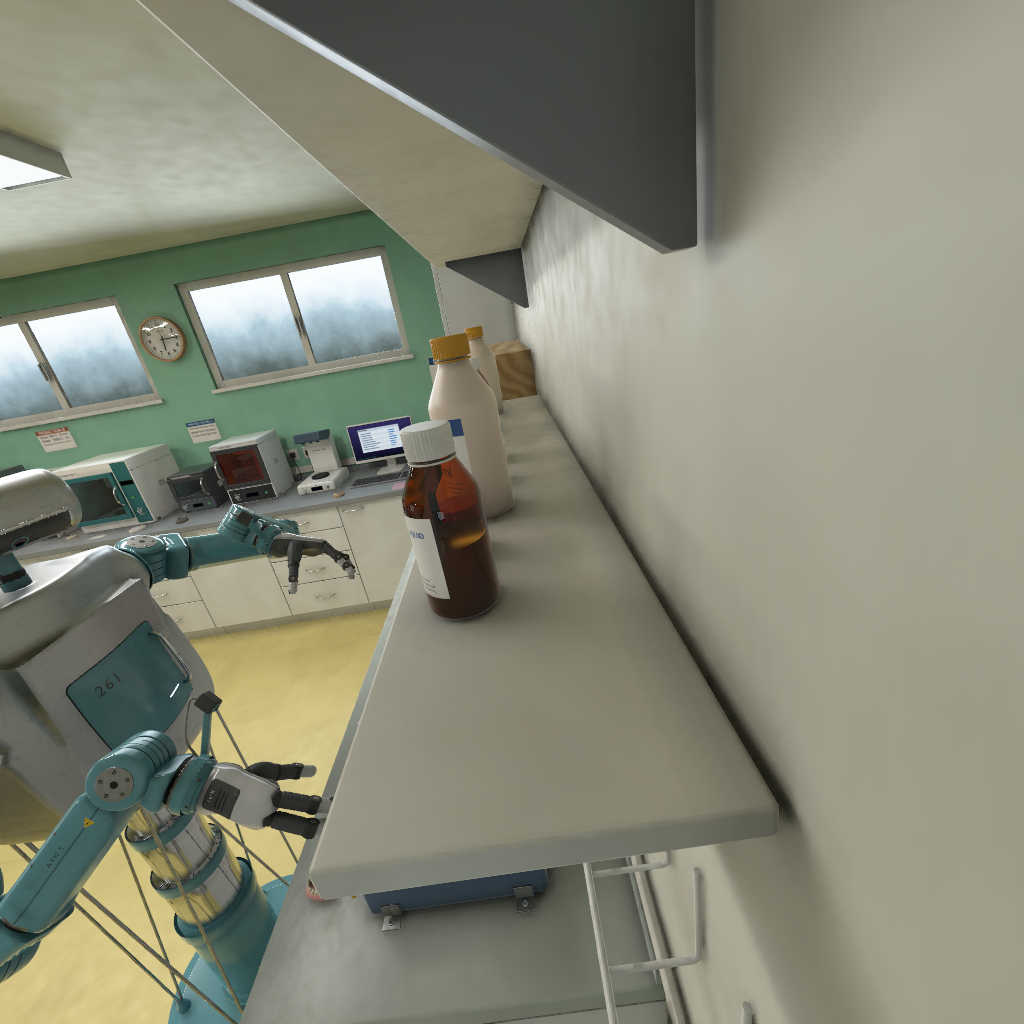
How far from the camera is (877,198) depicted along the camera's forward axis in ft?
0.34

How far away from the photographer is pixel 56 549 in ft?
9.77

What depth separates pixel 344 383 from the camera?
3288 mm

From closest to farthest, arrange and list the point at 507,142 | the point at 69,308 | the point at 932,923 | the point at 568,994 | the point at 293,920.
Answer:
the point at 932,923 → the point at 507,142 → the point at 568,994 → the point at 293,920 → the point at 69,308

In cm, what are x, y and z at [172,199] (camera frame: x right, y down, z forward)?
(-157.4, -144.9, 215.9)

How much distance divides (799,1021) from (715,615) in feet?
0.63

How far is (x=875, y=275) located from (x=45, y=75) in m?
1.97

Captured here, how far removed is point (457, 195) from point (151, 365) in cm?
366.6

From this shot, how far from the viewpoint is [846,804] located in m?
0.15

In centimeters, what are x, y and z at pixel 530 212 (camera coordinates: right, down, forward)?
(2.7, -43.4, 67.5)

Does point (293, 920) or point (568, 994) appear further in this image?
point (293, 920)

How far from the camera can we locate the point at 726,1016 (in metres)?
0.36

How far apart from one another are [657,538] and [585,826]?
0.19 m

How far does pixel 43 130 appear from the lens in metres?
1.42

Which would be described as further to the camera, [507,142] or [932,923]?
[507,142]

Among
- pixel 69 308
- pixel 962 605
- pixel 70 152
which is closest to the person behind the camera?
pixel 962 605

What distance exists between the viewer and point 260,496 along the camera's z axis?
3161 mm

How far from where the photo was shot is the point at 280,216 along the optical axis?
2.71 metres

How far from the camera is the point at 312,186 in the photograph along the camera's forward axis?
231.9 centimetres

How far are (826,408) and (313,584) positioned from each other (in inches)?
133.70

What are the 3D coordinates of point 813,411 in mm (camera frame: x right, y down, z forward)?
(89, -30, 137)

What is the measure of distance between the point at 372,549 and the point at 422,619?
286.2 centimetres

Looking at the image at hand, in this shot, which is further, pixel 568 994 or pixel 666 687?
pixel 568 994
